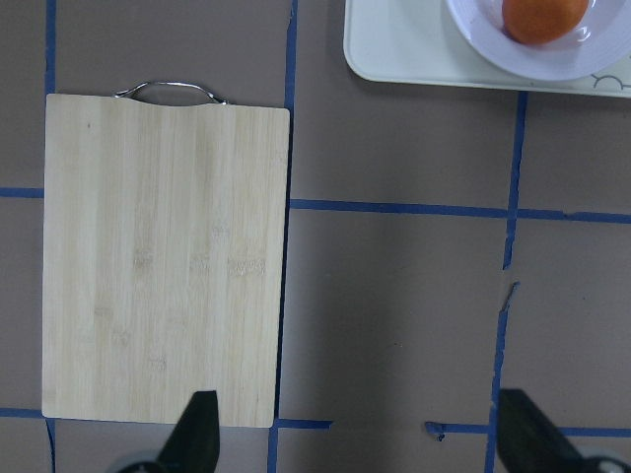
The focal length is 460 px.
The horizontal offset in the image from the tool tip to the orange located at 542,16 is 19 cm to the right.
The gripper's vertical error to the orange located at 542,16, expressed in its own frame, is 23 cm up.
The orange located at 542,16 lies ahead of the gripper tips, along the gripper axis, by 28 cm.
